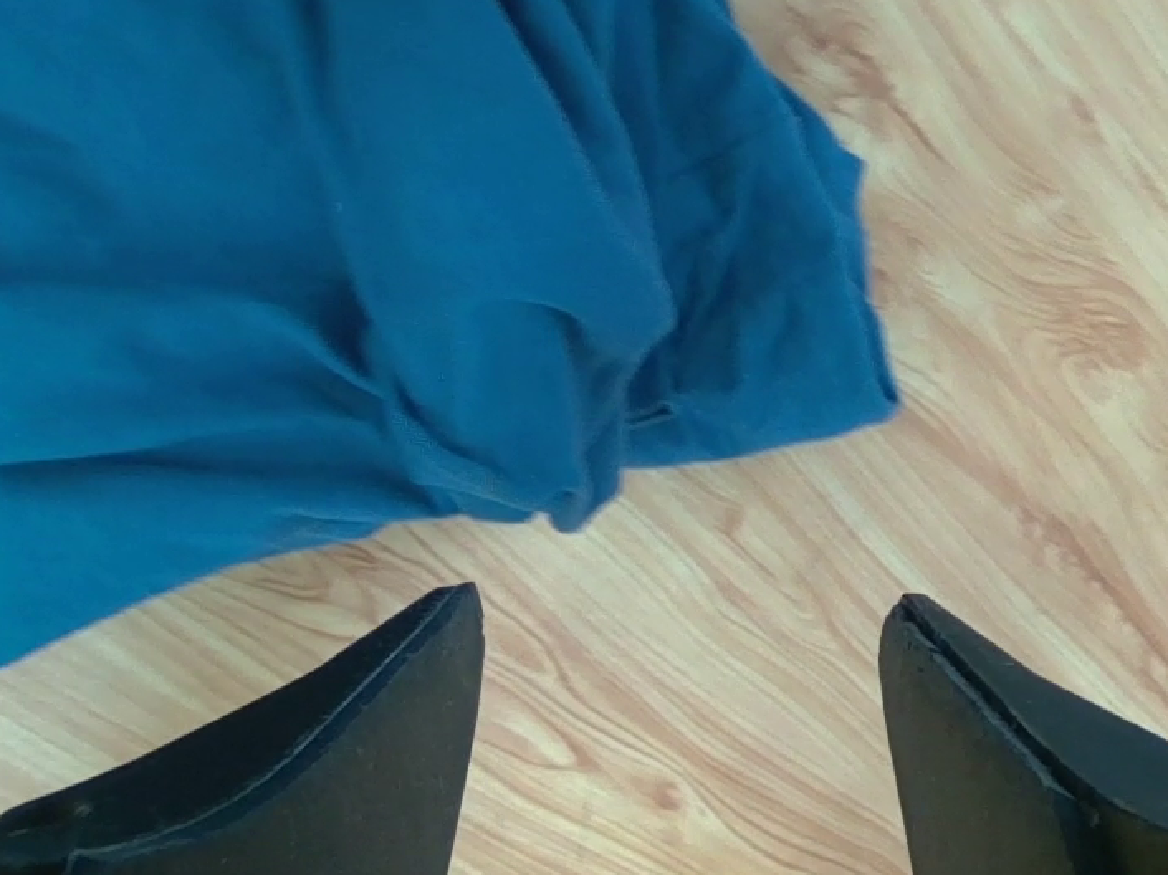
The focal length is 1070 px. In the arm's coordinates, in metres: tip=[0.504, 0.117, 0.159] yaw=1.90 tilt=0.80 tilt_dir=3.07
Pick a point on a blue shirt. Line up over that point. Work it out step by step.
Blue shirt: at (209, 227)
Going straight down, the gripper lands at: (528, 510)
Gap right in the image ~ -0.060 m
Gap up in the image ~ 0.060 m
Image right, in the arm's axes = (cos(yaw), sin(yaw)) = (cos(1.90), sin(1.90)) = (-0.323, 0.946)
Image up, in the arm's axes = (-sin(yaw), cos(yaw)) = (-0.946, -0.323)
Move = gap right * image right + gap up * image up = -0.060 * (-0.323, 0.946) + 0.060 * (-0.946, -0.323) = (-0.037, -0.076) m
New position = tip + move = (0.504, 0.117) + (-0.037, -0.076) = (0.467, 0.041) m
Distance to move = sqrt((-0.037)**2 + (-0.076)**2) = 0.085 m
Lined up before moving (within 0.02 m)? 0.085 >= 0.02, so no
